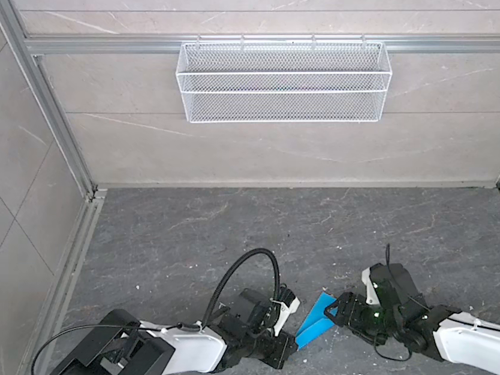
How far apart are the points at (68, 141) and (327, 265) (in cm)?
73.2
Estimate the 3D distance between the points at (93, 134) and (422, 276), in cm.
91.4
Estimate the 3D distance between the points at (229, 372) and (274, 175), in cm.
57.7
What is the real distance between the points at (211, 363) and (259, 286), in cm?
37.5
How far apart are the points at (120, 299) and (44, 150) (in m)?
0.414
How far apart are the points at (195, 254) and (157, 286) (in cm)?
12.0
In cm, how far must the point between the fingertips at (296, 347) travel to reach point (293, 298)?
12.6
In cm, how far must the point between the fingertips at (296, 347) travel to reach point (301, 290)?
14.6
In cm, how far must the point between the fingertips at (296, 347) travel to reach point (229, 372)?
14.6
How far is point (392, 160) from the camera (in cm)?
121.4
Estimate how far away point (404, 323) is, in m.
0.706
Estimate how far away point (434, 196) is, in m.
1.221
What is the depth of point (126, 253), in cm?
108.8
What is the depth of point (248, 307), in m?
0.749
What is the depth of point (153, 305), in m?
0.994
